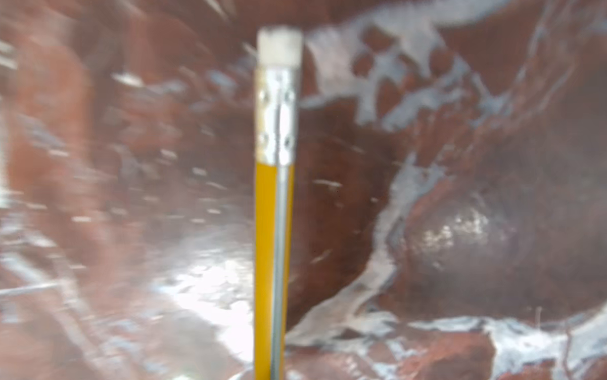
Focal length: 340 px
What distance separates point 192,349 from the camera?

10.9 centimeters

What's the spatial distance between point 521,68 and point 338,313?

7.0 centimeters

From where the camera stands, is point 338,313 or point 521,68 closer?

point 521,68

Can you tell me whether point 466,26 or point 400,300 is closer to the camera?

point 466,26

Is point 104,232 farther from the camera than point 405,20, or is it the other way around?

point 104,232

